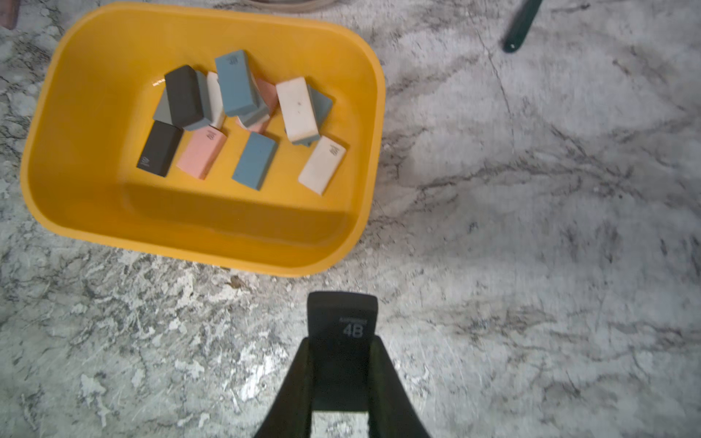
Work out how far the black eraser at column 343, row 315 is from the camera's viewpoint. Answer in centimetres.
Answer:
about 8.2 centimetres
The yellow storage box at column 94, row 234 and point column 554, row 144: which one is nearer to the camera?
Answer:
the yellow storage box at column 94, row 234
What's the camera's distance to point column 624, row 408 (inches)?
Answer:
about 7.5 inches
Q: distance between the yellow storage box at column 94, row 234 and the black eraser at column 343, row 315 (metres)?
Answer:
about 0.183 metres
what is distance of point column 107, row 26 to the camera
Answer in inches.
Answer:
about 7.5 inches
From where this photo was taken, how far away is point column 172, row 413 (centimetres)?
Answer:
about 20.7 centimetres
